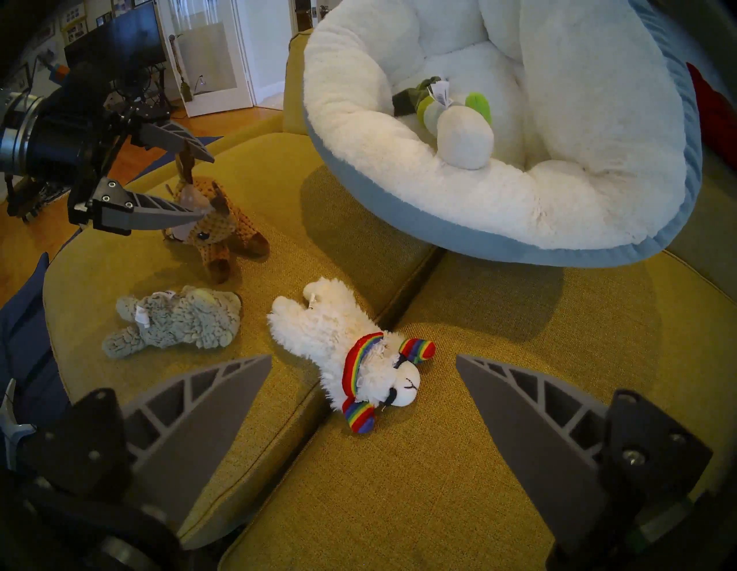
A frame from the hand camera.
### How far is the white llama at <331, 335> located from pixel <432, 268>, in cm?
21.1

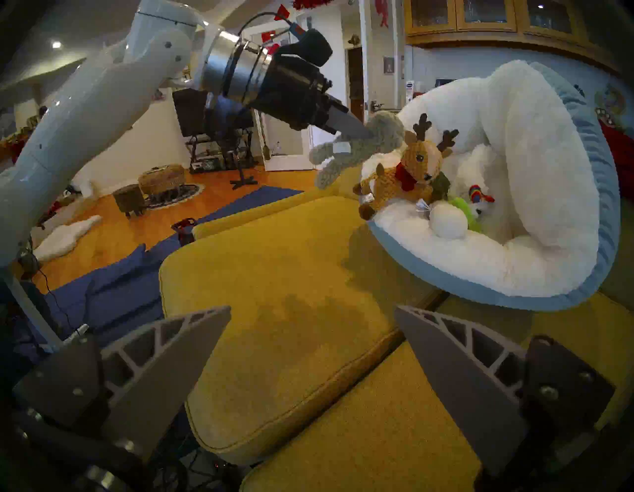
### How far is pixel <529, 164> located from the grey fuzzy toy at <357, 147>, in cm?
24.8

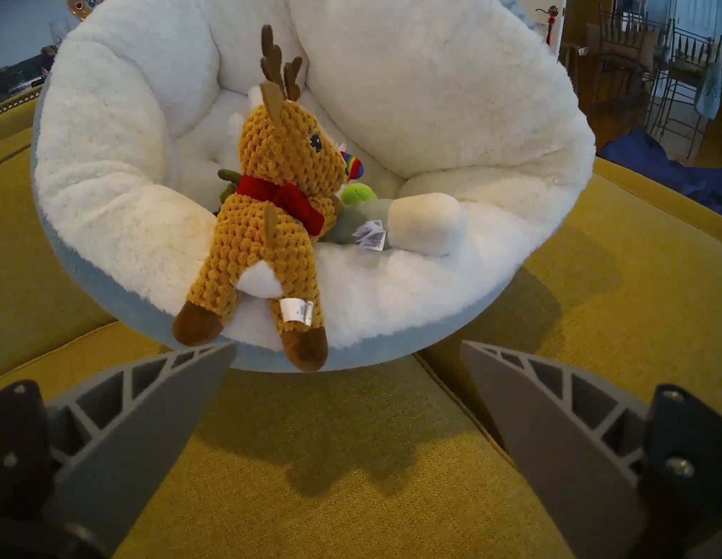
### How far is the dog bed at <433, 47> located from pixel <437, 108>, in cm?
5.4

